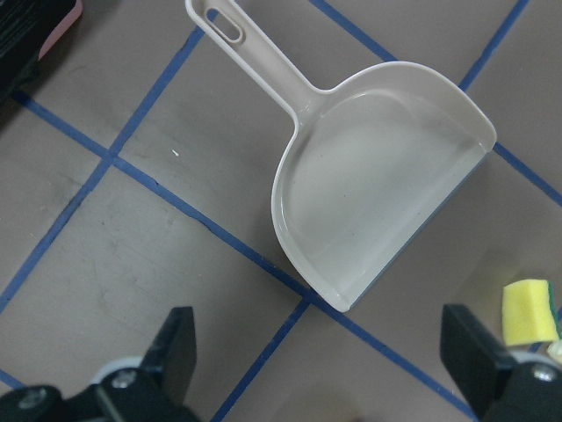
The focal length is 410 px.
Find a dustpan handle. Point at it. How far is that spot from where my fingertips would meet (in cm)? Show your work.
Where the fingertips would meet: pixel (317, 309), depth ~ 15.9 cm
Dustpan handle: pixel (293, 87), depth ~ 36.6 cm
Forward = object depth - fingertip depth = 36.6 - 15.9 = 20.7 cm
Right of the fingertips ~ -0.6 cm
Down from the fingertips ~ -14.8 cm
Straight-line distance = sqrt(forward**2 + right**2 + down**2) = sqrt(20.7**2 + (-0.6)**2 + (-14.8)**2) = 25.5 cm
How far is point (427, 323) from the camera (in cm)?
43.5
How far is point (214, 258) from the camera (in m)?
0.409
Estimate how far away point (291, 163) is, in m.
0.406
